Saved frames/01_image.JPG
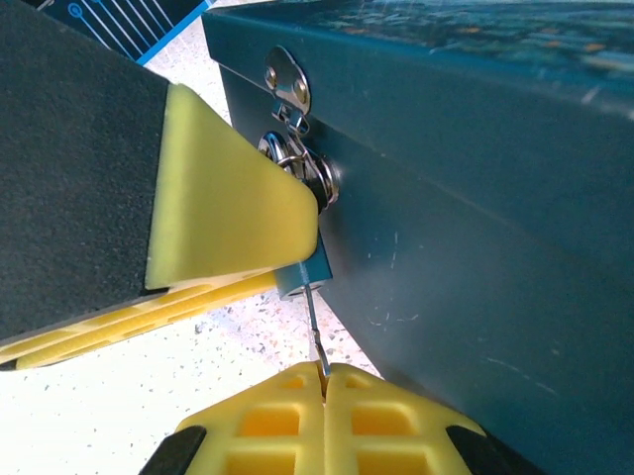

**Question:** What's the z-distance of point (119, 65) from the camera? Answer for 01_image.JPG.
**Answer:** 62 millimetres

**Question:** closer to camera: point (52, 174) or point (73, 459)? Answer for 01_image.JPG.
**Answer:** point (52, 174)

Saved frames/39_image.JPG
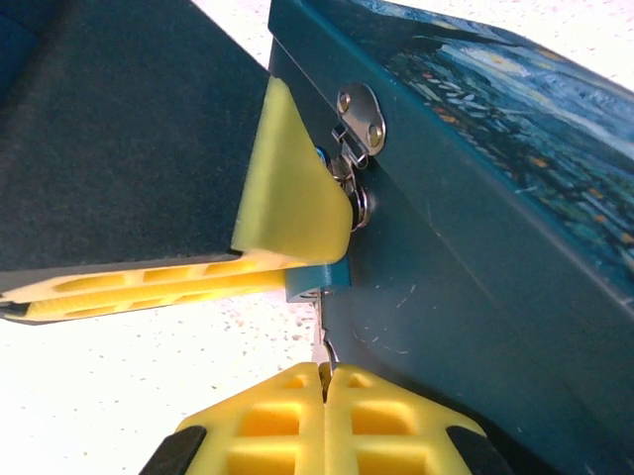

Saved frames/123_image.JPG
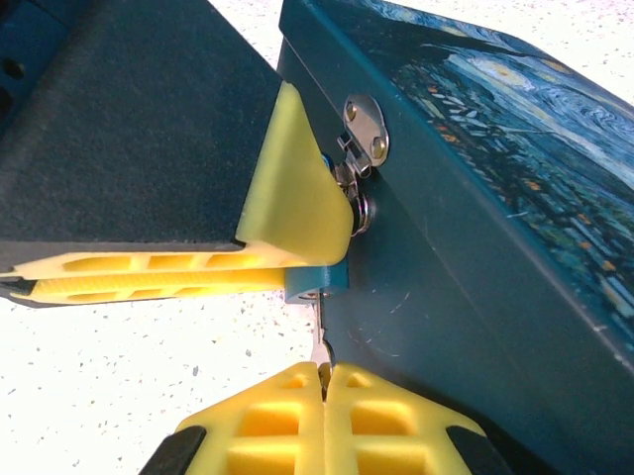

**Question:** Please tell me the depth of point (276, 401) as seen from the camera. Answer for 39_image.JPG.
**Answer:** 73 millimetres

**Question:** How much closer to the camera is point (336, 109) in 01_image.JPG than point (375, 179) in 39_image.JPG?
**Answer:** 25 millimetres

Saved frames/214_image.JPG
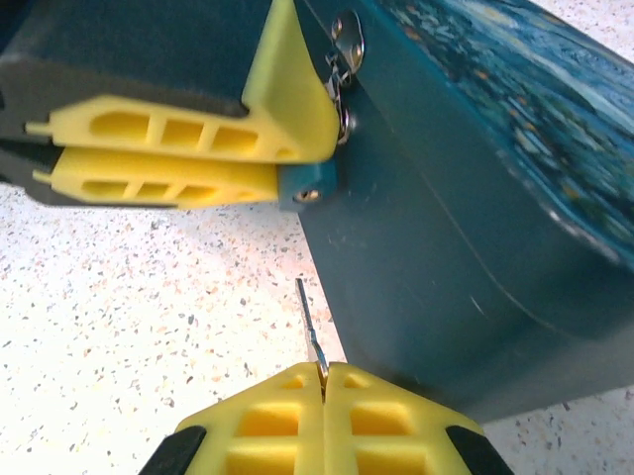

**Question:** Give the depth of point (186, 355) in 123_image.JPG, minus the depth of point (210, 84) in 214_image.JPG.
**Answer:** 120 millimetres

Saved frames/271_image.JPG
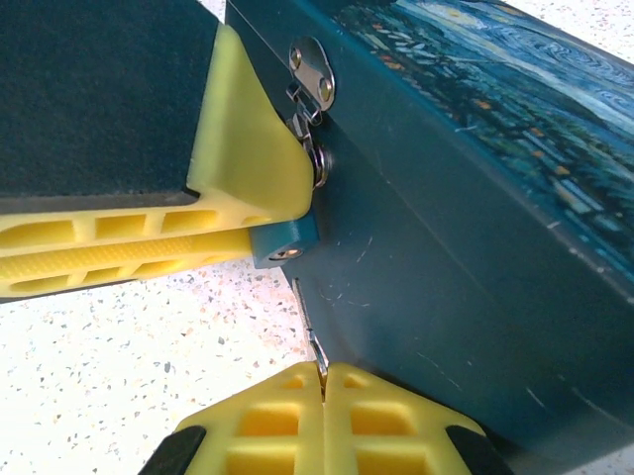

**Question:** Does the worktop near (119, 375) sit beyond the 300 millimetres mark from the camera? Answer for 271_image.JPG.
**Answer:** nope

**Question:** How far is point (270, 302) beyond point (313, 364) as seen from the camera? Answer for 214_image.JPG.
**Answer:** 100 millimetres

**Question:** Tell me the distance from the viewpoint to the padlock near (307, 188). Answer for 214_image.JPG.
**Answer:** 109 millimetres

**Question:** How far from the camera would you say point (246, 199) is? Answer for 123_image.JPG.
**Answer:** 64 millimetres

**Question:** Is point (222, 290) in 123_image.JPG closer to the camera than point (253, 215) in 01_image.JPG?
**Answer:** nope

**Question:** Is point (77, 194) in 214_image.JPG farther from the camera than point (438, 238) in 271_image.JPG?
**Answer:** yep

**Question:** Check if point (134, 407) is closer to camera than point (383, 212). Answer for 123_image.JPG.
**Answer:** nope

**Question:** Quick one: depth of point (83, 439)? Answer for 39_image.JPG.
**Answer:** 176 millimetres

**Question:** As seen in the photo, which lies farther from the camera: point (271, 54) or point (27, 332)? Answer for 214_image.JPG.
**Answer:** point (27, 332)

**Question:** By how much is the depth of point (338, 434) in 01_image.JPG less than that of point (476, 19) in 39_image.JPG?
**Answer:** 270 millimetres

